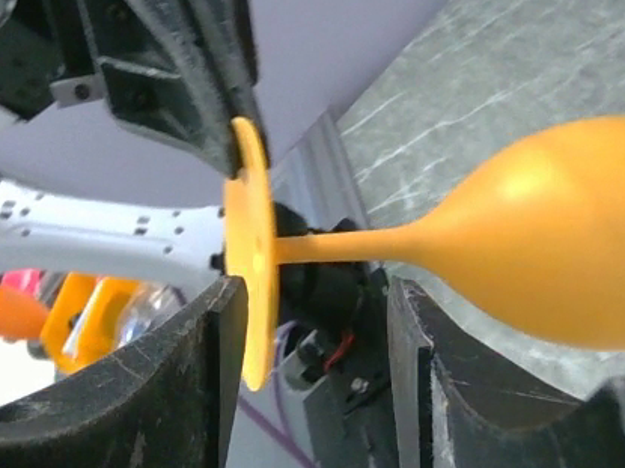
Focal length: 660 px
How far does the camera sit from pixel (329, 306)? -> 57.2 cm
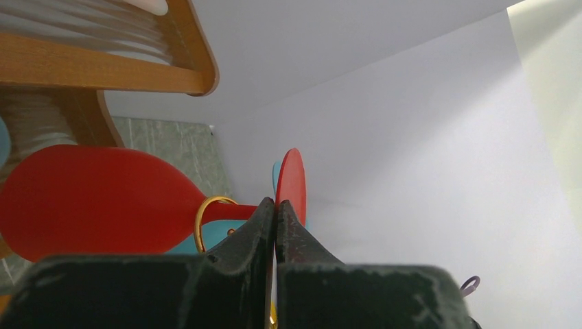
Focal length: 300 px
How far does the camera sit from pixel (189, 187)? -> 16.9 cm
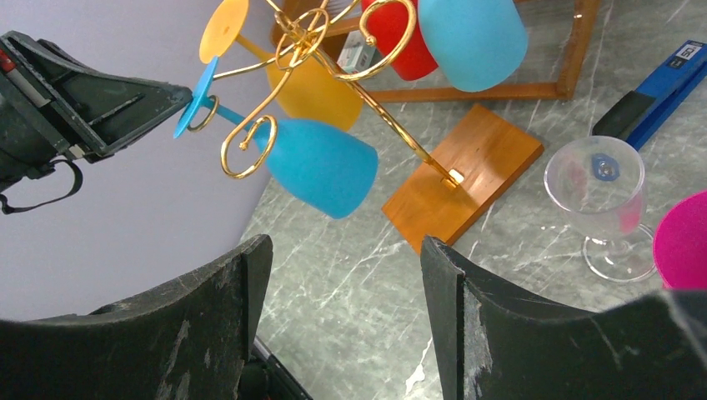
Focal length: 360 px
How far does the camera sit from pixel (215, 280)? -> 9.6 cm
